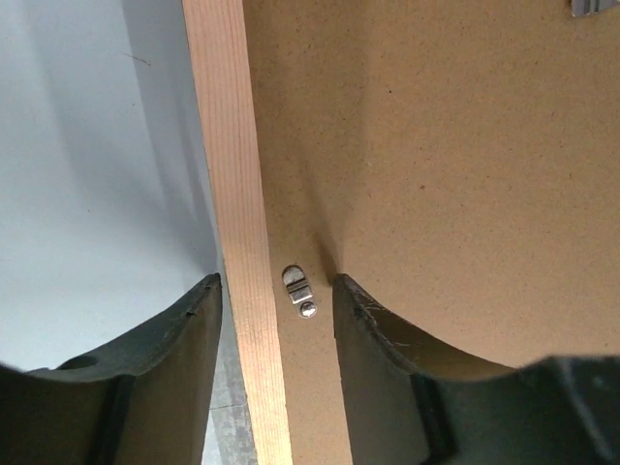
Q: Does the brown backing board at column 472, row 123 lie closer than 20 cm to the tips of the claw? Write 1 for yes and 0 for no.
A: 1
